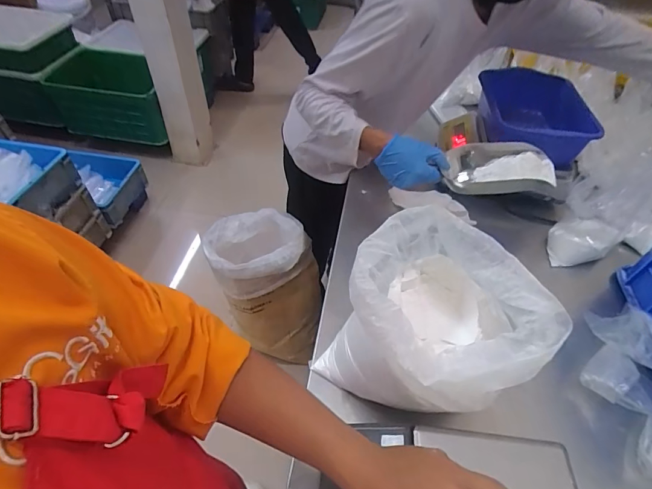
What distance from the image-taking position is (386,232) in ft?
1.62

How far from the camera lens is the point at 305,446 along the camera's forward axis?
384mm

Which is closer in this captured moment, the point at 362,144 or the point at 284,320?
the point at 362,144

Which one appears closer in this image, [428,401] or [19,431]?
[19,431]

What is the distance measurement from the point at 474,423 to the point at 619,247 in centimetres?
65.5

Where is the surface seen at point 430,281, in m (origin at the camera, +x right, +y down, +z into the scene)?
(0.160, 0.056, 0.586)

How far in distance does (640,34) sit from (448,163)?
0.64m

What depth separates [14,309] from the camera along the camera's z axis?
205 millimetres

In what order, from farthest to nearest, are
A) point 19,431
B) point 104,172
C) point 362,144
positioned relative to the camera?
point 104,172 > point 362,144 > point 19,431

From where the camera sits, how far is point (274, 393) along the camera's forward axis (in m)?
0.40

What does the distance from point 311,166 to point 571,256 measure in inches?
25.77

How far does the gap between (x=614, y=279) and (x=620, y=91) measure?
574 millimetres

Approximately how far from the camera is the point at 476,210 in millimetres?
979

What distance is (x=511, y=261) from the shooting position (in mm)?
454

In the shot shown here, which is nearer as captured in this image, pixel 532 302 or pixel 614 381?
pixel 532 302

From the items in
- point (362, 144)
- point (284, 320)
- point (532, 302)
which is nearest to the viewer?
point (532, 302)

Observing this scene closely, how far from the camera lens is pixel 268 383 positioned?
40.8cm

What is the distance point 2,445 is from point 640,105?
1.45 meters

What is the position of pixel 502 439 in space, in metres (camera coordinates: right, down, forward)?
(0.235, 0.259, 0.511)

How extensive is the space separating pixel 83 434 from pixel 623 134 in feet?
4.75

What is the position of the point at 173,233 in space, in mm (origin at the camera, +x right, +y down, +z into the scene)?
(-843, -62, 2128)

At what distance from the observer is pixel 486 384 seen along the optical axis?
0.42 m

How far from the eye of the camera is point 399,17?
65.1 cm
